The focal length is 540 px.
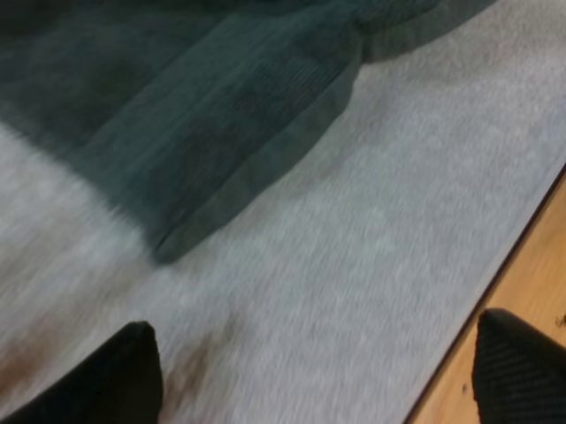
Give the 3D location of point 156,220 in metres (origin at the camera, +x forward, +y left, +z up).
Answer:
(0.220, 0.057, 0.001)

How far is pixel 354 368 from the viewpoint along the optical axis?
25.3cm

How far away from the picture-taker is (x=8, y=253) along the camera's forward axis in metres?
0.194

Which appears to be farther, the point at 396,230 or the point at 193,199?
the point at 396,230

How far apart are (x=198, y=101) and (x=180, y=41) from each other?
2.7cm

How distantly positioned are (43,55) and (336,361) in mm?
178

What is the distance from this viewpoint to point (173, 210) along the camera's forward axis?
0.224 metres

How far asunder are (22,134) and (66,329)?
0.074 metres

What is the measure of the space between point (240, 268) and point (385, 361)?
0.286 ft

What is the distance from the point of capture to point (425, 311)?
27.9 cm

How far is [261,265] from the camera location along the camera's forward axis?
0.239 m

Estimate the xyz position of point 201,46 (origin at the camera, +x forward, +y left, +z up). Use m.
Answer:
(0.241, 0.042, 0.078)

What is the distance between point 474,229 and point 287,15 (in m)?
0.153

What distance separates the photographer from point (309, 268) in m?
0.251

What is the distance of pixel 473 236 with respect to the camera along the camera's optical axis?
0.303m

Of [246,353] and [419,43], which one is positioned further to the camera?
[419,43]

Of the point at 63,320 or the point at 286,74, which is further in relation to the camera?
the point at 286,74

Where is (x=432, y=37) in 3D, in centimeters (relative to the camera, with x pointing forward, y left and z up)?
(31.1, -7.9, 10.6)

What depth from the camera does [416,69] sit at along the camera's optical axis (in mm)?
303

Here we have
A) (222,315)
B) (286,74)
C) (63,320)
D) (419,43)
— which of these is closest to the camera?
(63,320)

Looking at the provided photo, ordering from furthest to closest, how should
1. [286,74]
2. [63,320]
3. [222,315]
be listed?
[286,74], [222,315], [63,320]

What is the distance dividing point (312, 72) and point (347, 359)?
139 millimetres

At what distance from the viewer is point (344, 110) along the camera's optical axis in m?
0.274
